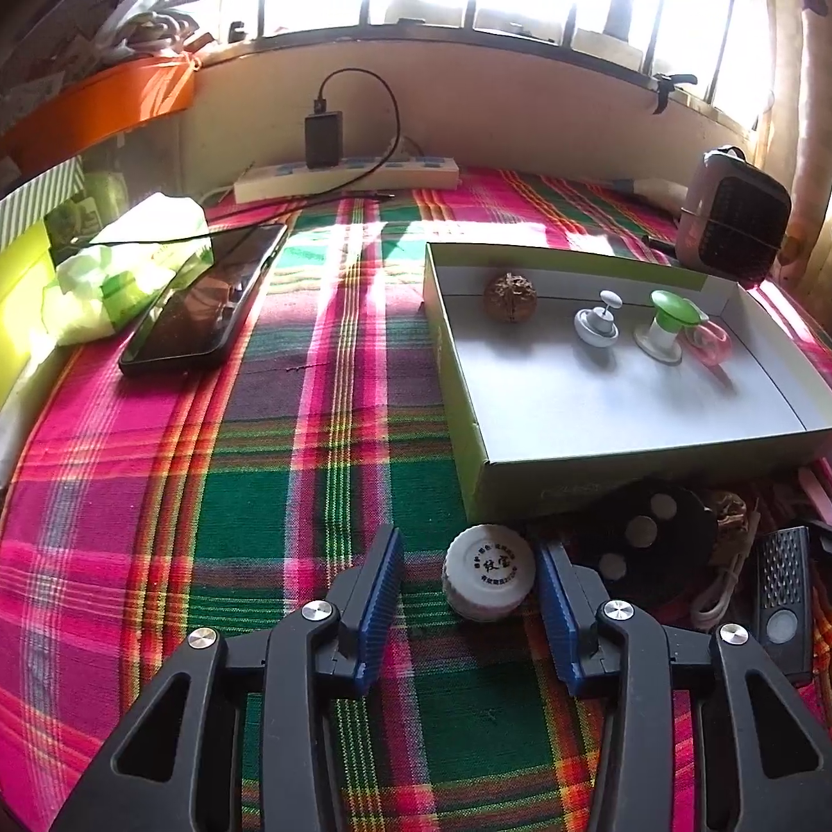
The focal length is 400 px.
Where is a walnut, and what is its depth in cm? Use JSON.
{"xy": [510, 297], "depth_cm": 19.4}
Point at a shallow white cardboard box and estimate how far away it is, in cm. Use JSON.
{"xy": [553, 419], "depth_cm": 17.0}
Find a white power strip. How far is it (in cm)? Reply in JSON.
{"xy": [421, 173], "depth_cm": 35.7}
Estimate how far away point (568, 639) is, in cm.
7.4
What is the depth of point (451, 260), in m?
0.20
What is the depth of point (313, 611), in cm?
7.7
